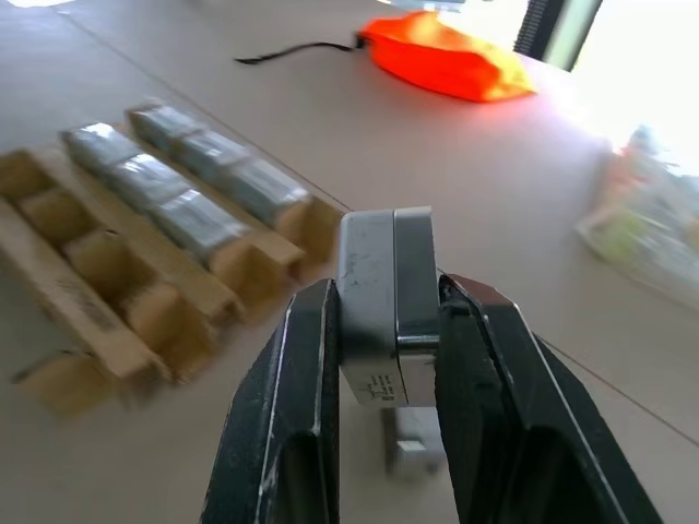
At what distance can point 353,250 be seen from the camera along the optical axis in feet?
0.333

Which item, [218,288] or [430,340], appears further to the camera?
[218,288]

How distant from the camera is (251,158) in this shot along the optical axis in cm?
27.3

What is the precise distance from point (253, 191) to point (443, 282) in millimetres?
175

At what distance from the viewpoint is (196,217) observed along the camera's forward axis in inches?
9.03

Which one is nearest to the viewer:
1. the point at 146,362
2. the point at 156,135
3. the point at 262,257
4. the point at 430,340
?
the point at 430,340

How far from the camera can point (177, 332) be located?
8.19 inches

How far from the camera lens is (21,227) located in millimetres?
229

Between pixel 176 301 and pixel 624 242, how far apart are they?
260 mm

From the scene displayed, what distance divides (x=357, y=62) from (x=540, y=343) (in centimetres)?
47.4

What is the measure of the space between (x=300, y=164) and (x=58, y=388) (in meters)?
0.219

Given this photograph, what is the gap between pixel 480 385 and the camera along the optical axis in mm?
63

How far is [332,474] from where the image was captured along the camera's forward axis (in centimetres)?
6.2

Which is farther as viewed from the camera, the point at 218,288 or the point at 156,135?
the point at 156,135

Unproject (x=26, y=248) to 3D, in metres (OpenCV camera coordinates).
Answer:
(-0.162, -0.006, 0.217)

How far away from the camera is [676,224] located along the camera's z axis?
0.840 ft

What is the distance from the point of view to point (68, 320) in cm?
18.7

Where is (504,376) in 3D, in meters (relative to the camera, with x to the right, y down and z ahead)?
(0.023, 0.017, 0.063)

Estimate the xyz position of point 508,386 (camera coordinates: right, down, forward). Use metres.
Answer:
(0.024, 0.018, 0.061)

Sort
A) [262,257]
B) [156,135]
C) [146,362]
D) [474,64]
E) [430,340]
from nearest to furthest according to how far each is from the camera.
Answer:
[430,340] < [146,362] < [262,257] < [156,135] < [474,64]

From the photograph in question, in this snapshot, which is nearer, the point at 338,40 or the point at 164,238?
the point at 164,238

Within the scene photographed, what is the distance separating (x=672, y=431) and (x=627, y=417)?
20 mm

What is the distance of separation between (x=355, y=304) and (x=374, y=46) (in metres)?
0.440
